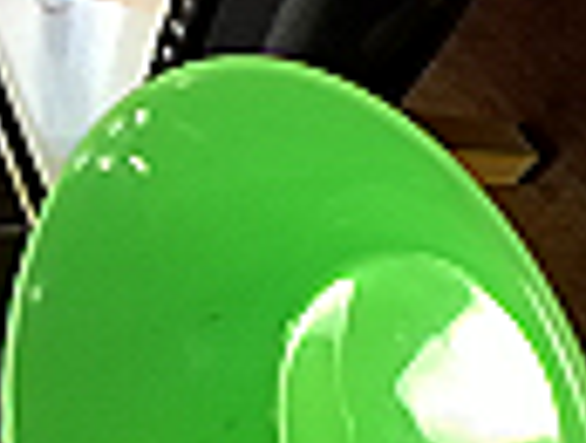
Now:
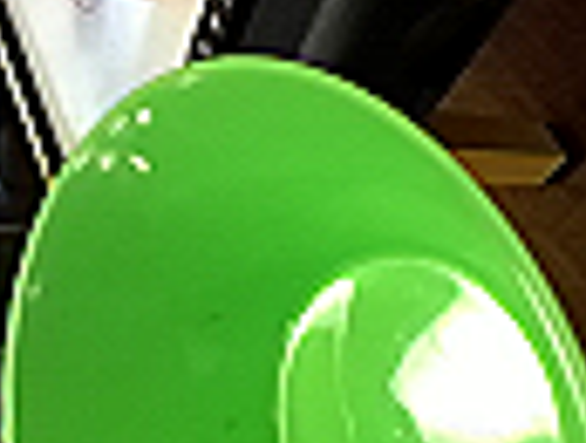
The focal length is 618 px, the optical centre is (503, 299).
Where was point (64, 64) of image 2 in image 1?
[32, 65]
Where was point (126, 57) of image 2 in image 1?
[94, 59]
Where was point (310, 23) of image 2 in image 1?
[269, 25]
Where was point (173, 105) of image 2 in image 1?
moved
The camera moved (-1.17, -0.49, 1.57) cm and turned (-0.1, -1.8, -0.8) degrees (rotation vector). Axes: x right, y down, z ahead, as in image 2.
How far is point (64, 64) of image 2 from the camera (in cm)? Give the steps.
Match in image 1: (32, 65)
Lens distortion: small
Corrected for the turn = (32, 65) rotated by (0.1, 1.8, 0.8) degrees = (65, 63)
Parallax in x = 65 - 64 = 1 px, too small to triangulate
Estimated depth ≈ 53.5 cm
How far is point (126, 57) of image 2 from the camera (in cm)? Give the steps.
Match in image 1: (94, 59)
Lens distortion: small
Corrected for the turn = (94, 59) rotated by (0.1, 1.8, 0.8) degrees = (124, 57)
Parallax in x = 124 - 126 = -2 px, too small to triangulate
Estimated depth ≈ 44.6 cm
